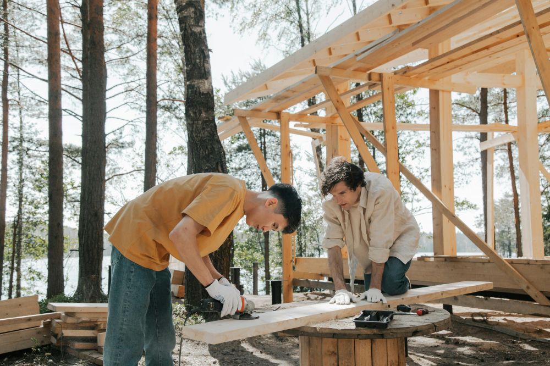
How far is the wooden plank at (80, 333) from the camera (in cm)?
472.3
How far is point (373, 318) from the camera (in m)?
2.299
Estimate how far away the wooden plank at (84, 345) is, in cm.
471.5
